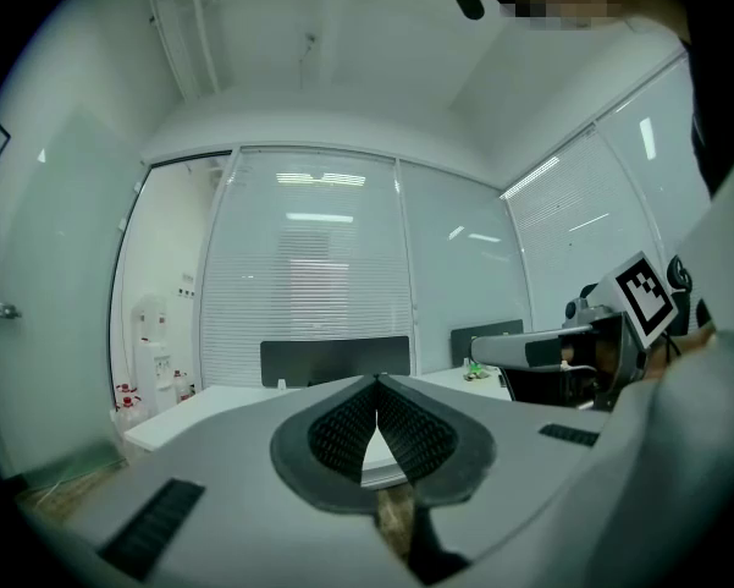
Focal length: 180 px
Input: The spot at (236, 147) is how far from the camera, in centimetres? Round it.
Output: 98
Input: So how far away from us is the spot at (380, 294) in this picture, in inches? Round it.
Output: 42
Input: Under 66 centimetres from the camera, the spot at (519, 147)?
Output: Nope
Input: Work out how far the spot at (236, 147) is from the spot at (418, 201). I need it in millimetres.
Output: 1461
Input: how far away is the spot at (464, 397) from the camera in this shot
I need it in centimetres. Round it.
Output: 8
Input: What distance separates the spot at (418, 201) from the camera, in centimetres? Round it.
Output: 125
